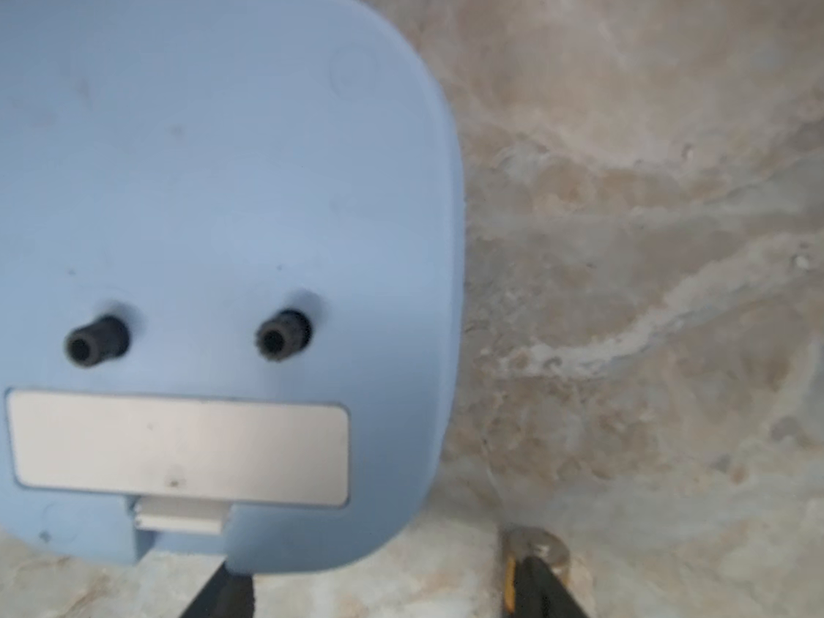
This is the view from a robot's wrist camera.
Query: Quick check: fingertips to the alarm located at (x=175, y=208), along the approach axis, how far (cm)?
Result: 1.1
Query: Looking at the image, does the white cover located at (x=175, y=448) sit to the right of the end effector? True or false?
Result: False.
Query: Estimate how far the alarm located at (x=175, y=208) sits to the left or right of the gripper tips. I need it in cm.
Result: left: 3.4
